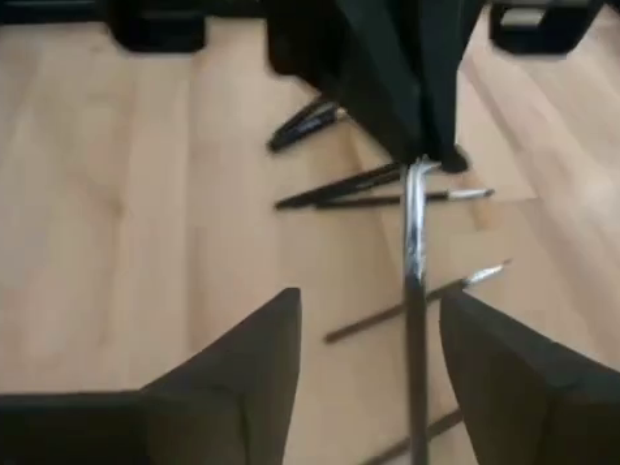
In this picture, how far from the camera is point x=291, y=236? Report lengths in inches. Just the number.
11.9

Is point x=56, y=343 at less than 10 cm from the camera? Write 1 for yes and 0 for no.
0

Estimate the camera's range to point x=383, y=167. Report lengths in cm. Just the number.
34.0

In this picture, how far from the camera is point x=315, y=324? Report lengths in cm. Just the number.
26.2

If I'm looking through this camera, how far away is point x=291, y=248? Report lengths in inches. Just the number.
11.6

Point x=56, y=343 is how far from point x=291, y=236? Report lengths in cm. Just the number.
15.6

